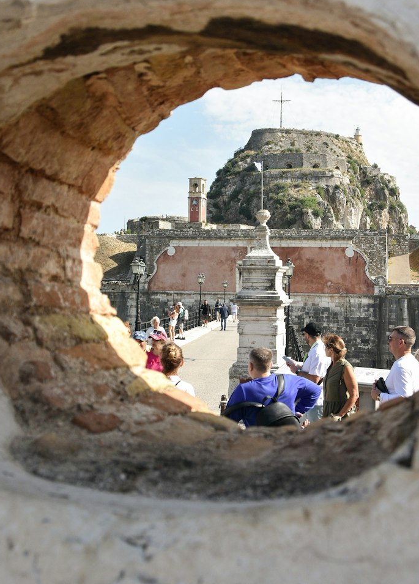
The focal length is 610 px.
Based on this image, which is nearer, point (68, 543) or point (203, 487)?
point (68, 543)

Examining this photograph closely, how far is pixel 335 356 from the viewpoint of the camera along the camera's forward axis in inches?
183

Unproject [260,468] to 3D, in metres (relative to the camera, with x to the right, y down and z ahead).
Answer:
(0.12, 0.42, 1.46)

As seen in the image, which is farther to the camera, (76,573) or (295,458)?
(295,458)

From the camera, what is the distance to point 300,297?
81.1 feet

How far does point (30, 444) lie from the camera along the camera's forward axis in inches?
64.3

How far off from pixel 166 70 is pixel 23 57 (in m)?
0.46

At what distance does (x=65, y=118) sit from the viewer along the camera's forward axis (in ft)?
5.98

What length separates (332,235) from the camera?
2513 centimetres

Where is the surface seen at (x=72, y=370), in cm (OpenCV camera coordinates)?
(-43, 25, 198)

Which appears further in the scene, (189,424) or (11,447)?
(189,424)

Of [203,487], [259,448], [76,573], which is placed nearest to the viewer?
[76,573]

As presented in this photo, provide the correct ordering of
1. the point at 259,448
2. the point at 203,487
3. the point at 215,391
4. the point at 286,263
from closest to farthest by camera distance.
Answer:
1. the point at 203,487
2. the point at 259,448
3. the point at 215,391
4. the point at 286,263

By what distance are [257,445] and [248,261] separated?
10.1 m

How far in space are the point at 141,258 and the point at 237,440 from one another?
25.2 meters

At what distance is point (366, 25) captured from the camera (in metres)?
1.10

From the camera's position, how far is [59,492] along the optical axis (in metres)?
1.35

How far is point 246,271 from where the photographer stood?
38.7ft

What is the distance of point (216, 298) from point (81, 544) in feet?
81.2

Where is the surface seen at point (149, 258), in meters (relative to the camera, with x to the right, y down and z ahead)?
(-2.55, -1.45, 26.39)

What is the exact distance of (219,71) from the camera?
1820mm

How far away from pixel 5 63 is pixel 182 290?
24.7m

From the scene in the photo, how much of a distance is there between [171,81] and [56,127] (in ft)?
1.23
